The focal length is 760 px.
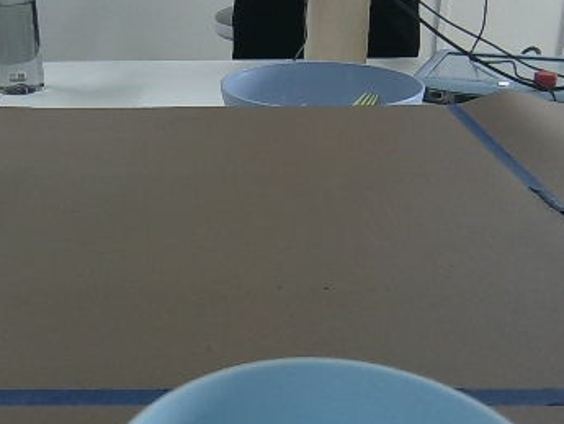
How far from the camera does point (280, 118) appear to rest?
2.010 feet

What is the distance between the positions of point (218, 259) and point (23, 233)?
112 mm

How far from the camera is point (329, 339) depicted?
0.317m

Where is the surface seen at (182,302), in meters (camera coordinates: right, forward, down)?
(-0.045, 0.342, 0.041)

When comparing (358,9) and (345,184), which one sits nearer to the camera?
(345,184)

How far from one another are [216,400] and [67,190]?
341 mm

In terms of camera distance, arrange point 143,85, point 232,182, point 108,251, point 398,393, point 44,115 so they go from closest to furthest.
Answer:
point 398,393 → point 108,251 → point 232,182 → point 44,115 → point 143,85

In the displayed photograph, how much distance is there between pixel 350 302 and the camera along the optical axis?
0.346 meters

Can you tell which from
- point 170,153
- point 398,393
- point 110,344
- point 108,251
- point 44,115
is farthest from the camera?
point 44,115

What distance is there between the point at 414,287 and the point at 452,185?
0.138 meters

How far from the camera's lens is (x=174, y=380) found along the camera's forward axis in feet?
0.947

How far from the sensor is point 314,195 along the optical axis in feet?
1.520

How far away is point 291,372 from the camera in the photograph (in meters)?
0.154

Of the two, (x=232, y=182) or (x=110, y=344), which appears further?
(x=232, y=182)

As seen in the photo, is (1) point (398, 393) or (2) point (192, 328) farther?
(2) point (192, 328)

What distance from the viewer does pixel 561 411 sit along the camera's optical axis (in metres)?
0.279

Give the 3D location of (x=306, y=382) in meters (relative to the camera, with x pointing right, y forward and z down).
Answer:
(0.005, 0.155, 0.035)

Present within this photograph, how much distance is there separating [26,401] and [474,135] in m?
0.406

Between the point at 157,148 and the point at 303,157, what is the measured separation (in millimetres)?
105

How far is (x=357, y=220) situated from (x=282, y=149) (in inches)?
4.97

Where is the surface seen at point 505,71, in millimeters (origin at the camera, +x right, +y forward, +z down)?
(308, 1084, -195)

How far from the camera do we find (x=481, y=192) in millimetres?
474

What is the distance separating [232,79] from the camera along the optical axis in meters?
0.768
